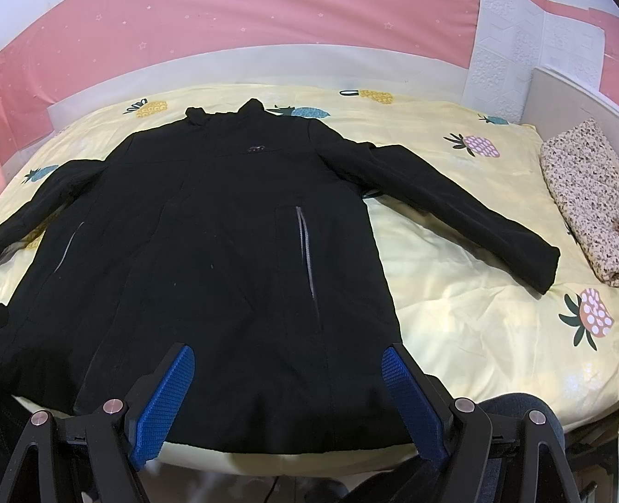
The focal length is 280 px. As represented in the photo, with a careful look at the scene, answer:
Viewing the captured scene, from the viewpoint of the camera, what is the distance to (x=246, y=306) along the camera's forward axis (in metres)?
0.263

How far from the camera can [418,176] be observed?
43.4 cm

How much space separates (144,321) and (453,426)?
10.25 inches

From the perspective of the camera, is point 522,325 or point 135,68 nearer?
point 522,325

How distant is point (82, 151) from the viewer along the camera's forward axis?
0.607m

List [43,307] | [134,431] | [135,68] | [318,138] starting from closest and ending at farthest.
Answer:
[134,431]
[43,307]
[318,138]
[135,68]

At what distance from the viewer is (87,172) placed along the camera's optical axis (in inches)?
16.30

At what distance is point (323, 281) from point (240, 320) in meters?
0.095

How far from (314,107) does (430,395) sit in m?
0.801

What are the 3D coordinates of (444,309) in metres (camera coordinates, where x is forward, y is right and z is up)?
(0.297, 0.157, -0.064)

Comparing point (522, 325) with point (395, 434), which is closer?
point (395, 434)

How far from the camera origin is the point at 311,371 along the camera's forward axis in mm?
225

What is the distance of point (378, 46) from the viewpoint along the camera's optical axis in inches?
29.51

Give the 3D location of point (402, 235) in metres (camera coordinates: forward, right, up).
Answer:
(0.387, 0.131, 0.024)

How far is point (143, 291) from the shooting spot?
0.833 ft

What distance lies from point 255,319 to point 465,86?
3.577 ft

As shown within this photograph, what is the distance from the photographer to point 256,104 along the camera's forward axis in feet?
1.977
